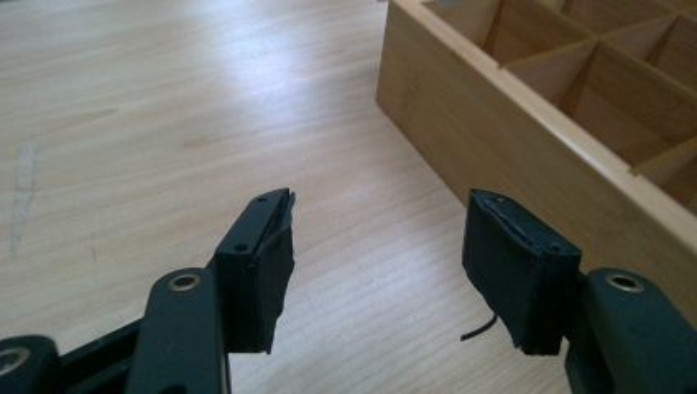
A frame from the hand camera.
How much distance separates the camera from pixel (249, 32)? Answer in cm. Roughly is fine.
31 centimetres
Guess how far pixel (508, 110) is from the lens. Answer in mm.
154 millimetres
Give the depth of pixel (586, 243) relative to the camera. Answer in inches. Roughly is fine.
6 inches
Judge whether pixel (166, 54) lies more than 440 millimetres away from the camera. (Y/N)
N
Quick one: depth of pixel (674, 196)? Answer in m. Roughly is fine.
0.18 metres
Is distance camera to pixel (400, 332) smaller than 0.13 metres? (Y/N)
N
